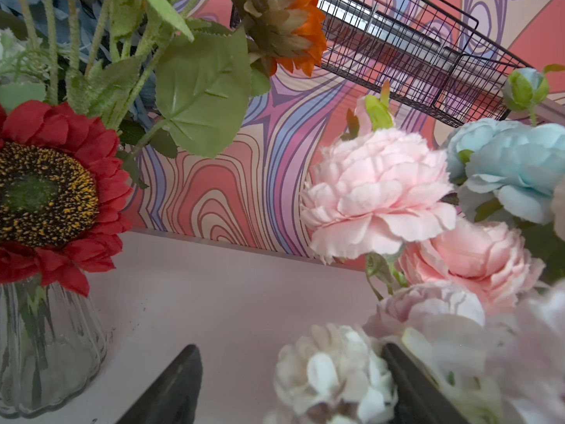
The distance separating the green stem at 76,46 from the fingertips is 18.0 cm.
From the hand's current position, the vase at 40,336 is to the left.
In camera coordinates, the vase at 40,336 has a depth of 24.2 cm.
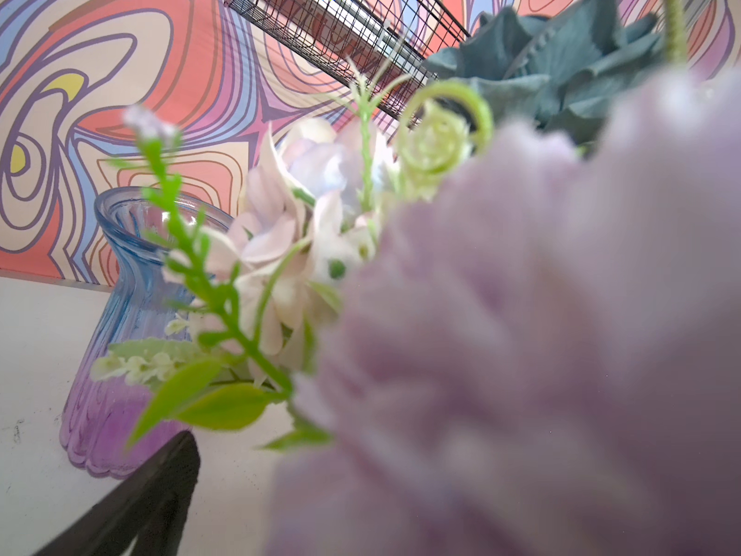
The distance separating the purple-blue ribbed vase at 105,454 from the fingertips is 27.5 cm.
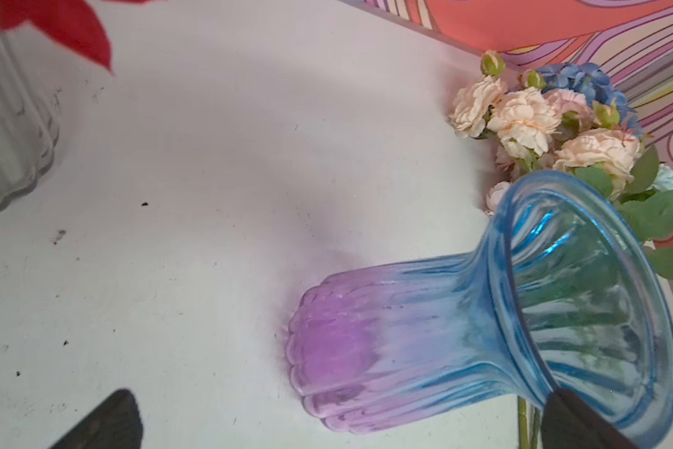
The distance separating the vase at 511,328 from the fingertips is 7.7 cm.
